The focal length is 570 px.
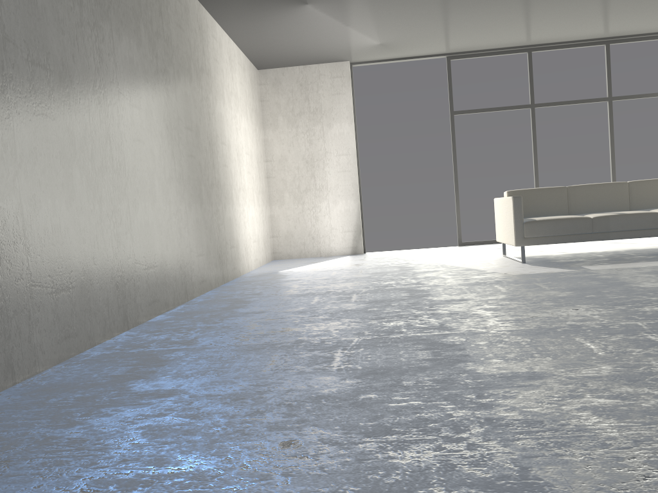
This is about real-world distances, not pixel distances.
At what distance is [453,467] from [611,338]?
1279mm

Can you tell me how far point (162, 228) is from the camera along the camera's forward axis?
3.78 m

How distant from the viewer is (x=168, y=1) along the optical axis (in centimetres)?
421

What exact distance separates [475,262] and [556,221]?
834 mm

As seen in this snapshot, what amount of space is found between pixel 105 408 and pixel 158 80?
270cm

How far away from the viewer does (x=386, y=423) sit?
59.0 inches

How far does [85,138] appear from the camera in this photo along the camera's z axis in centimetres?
285

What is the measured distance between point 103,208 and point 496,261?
3606 millimetres

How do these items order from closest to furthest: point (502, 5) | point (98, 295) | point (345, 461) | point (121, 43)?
1. point (345, 461)
2. point (98, 295)
3. point (121, 43)
4. point (502, 5)

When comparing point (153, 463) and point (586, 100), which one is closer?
point (153, 463)

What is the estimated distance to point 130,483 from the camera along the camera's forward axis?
49.9 inches

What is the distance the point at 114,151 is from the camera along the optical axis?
3.16 metres

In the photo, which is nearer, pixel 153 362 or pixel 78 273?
pixel 153 362

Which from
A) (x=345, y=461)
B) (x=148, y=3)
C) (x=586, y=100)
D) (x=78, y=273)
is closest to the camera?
(x=345, y=461)

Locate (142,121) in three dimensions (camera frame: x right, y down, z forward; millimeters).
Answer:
(-1168, -785, 3579)

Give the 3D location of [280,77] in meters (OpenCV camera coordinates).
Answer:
(-0.63, -2.19, 7.41)

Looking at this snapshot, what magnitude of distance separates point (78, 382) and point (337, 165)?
560cm

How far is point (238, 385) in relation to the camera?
1.95m

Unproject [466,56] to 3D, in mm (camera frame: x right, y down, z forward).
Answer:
(1779, -2459, 7355)

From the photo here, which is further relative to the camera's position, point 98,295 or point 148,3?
point 148,3

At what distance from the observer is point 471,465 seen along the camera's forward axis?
1.22 m

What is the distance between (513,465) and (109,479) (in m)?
0.89

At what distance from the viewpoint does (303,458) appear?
132cm
